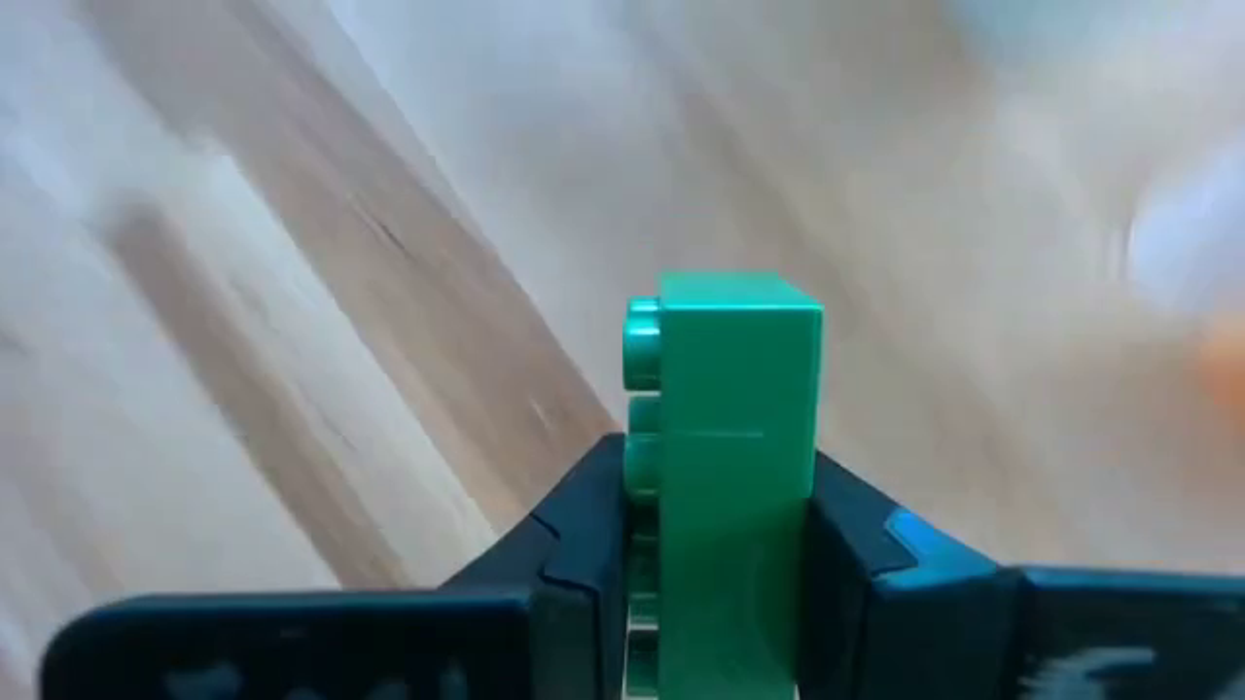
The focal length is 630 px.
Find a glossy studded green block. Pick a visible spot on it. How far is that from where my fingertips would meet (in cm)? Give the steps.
Where the fingertips would meet: at (693, 459), depth ≈ 10.9 cm
Glossy studded green block: at (724, 339), depth ≈ 7.3 cm
Ahead = object depth − fingertip depth = 7.3 − 10.9 = -3.6 cm
Right of the fingertips ≈ 0.0 cm
Down from the fingertips ≈ -2.0 cm
Straight-line distance = √(ahead² + right² + down²) = √((-3.6)² + 0.0² + (-2.0)²) = 4.1 cm
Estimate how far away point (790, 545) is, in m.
0.078
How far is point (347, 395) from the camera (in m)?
0.160
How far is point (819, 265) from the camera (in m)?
0.160
